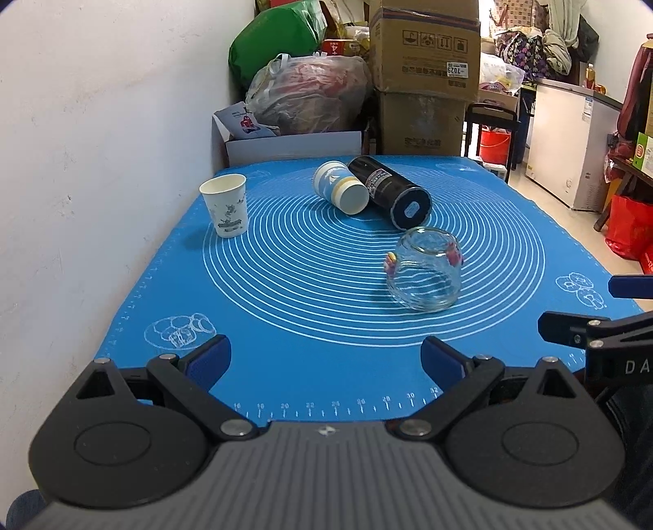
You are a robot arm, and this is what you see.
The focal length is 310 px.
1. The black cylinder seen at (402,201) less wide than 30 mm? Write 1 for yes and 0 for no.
0
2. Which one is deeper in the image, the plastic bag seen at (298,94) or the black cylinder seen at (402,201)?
the plastic bag
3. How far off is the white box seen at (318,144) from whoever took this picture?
approx. 747 mm
